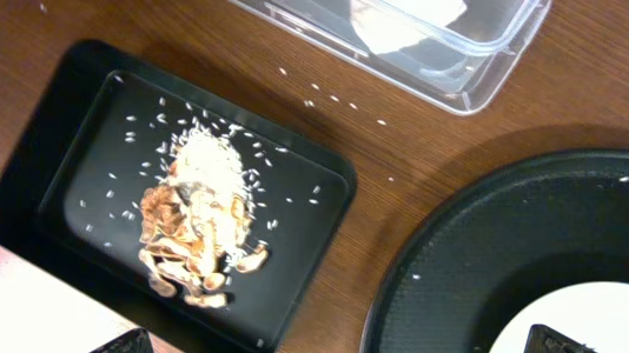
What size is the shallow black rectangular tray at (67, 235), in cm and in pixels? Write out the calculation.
Real span: about 26.7 cm
Edges: (23, 135), (310, 280)
Span in the image = sqrt((310 - 23)^2 + (280 - 135)^2) = 322 px
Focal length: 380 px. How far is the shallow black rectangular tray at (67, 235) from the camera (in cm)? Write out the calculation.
Distance from the camera = focal length * real span / span in the image = 380 * 26.7 / 322 = 31.5 cm
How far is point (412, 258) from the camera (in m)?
0.312
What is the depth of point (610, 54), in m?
0.315
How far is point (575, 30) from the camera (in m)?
0.319
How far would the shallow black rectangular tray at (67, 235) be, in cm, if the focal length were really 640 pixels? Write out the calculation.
Distance from the camera = focal length * real span / span in the image = 640 * 26.7 / 322 = 53.1 cm
